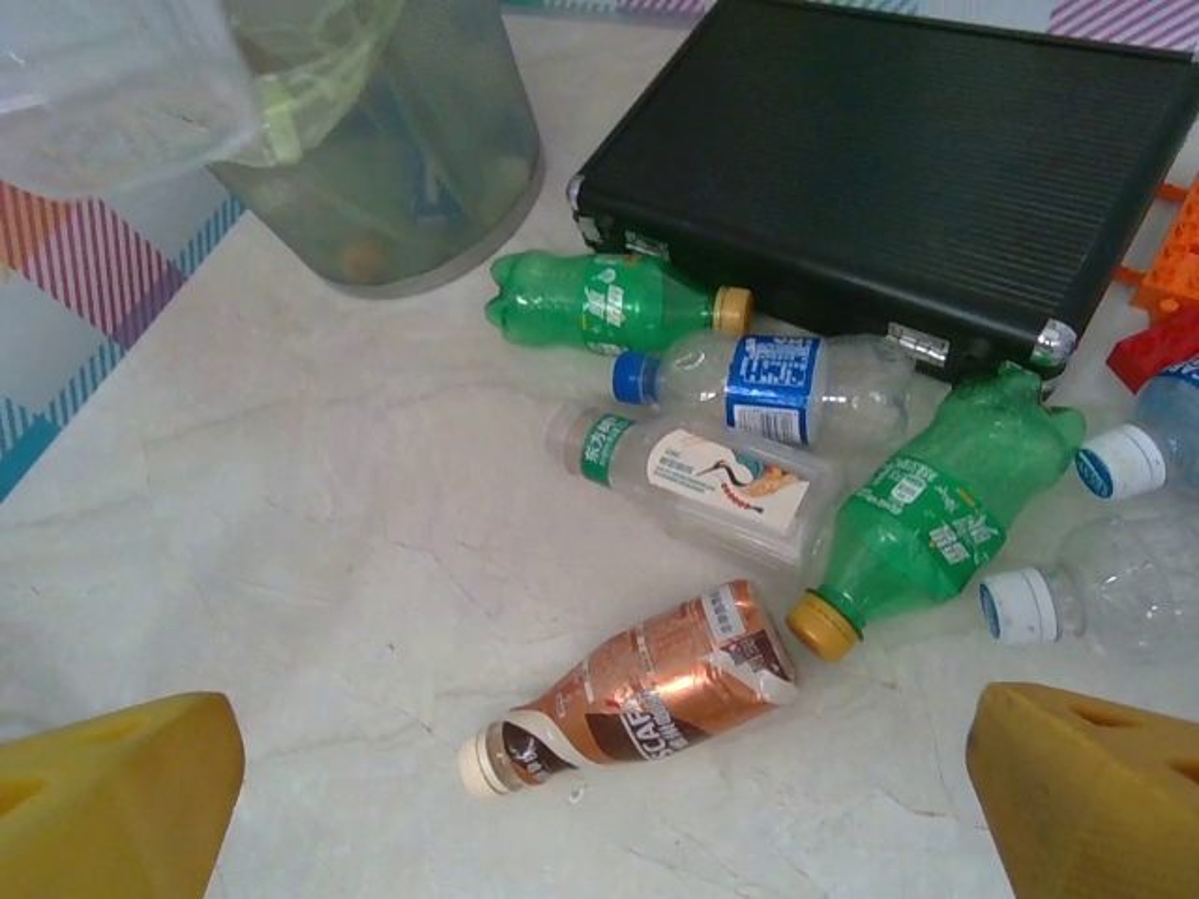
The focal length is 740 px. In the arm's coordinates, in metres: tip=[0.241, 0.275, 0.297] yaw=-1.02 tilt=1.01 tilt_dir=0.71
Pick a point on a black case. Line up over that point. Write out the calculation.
Black case: at (881, 169)
Spot straight below the gripper: (756, 836)
Offset right in the picture ≈ 0.108 m
Offset up in the picture ≈ 0.320 m
Picture right, in the arm's axes = (cos(yaw), sin(yaw)) = (cos(-1.02), sin(-1.02)) = (0.523, -0.852)
Picture up, in the arm's axes = (-sin(yaw), cos(yaw)) = (0.852, 0.523)
Move = offset right · picture right + offset up · picture up = 0.108 · (0.523, -0.852) + 0.320 · (0.852, 0.523) = (0.329, 0.075) m
New position = tip + move = (0.241, 0.275) + (0.329, 0.075) = (0.570, 0.350) m
Distance to move = √(0.329² + 0.075²) = 0.337 m
Lined up to begin with (within 0.02 m)? 0.337 ≥ 0.02, so no
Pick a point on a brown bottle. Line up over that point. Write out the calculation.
Brown bottle: at (637, 703)
Spot straight below the gripper: (756, 836)
Offset right in the picture ≈ -0.041 m
Offset up in the picture ≈ 0.050 m
Picture right, in the arm's axes = (cos(yaw), sin(yaw)) = (cos(-1.02), sin(-1.02)) = (0.523, -0.852)
Picture up, in the arm's axes = (-sin(yaw), cos(yaw)) = (0.852, 0.523)
Move = offset right · picture right + offset up · picture up = -0.041 · (0.523, -0.852) + 0.050 · (0.852, 0.523) = (0.021, 0.061) m
New position = tip + move = (0.241, 0.275) + (0.021, 0.061) = (0.262, 0.336) m
Distance to move = √(0.021² + 0.061²) = 0.065 m
Lined up to begin with (within 0.02 m)? 0.065 ≥ 0.02, so no
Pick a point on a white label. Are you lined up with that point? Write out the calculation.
White label: at (703, 469)
Spot straight below the gripper: (756, 836)
Offset right in the picture ≈ -0.004 m
Offset up in the picture ≈ 0.155 m
Picture right, in the arm's axes = (cos(yaw), sin(yaw)) = (cos(-1.02), sin(-1.02)) = (0.523, -0.852)
Picture up, in the arm's axes = (-sin(yaw), cos(yaw)) = (0.852, 0.523)
Move = offset right · picture right + offset up · picture up = -0.004 · (0.523, -0.852) + 0.155 · (0.852, 0.523) = (0.130, 0.084) m
New position = tip + move = (0.241, 0.275) + (0.130, 0.084) = (0.371, 0.359) m
Distance to move = √(0.130² + 0.084²) = 0.155 m
Lined up (within 0.02 m)? 0.155 ≥ 0.02, so no
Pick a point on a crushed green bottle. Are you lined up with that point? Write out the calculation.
Crushed green bottle: at (937, 497)
Spot straight below the gripper: (756, 836)
Offset right in the picture ≈ 0.095 m
Offset up in the picture ≈ 0.126 m
Picture right, in the arm's axes = (cos(yaw), sin(yaw)) = (cos(-1.02), sin(-1.02)) = (0.523, -0.852)
Picture up, in the arm's axes = (-sin(yaw), cos(yaw)) = (0.852, 0.523)
Move = offset right · picture right + offset up · picture up = 0.095 · (0.523, -0.852) + 0.126 · (0.852, 0.523) = (0.157, -0.015) m
New position = tip + move = (0.241, 0.275) + (0.157, -0.015) = (0.398, 0.260) m
Distance to move = √(0.157² + (-0.015)²) = 0.158 m
Lined up (within 0.02 m)? 0.158 ≥ 0.02, so no
